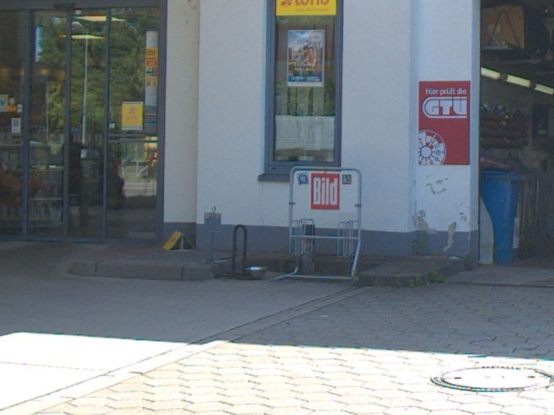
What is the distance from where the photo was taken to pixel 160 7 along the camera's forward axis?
15.2 m

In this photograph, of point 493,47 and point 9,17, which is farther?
point 9,17

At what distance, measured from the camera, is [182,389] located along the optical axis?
738 centimetres

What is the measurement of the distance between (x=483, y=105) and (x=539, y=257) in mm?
2088

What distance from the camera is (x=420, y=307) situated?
34.5ft

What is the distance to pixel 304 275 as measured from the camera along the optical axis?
12.9 metres

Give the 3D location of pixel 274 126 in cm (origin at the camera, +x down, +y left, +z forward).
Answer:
(-88, 2, 1415)

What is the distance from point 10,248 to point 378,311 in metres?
6.50

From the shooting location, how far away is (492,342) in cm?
876

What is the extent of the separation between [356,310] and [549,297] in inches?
75.0

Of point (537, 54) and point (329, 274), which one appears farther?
point (537, 54)

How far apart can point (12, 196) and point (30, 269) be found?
2711 mm

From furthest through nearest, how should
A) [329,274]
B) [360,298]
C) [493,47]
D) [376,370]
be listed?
[493,47] > [329,274] > [360,298] > [376,370]

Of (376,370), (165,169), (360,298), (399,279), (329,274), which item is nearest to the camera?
(376,370)

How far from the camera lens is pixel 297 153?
46.7ft

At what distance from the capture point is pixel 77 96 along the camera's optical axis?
24.2 meters

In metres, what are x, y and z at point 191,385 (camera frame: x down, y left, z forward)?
(1.01, 0.50, 7.51)

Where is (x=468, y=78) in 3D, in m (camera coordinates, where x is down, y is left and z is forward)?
(-1.36, -2.13, 13.45)

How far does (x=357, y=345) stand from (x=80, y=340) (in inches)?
82.7

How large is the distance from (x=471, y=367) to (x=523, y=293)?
3803mm

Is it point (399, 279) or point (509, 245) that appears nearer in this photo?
point (399, 279)

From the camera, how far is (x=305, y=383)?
292 inches

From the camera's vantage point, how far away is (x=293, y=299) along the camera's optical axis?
11.3 m
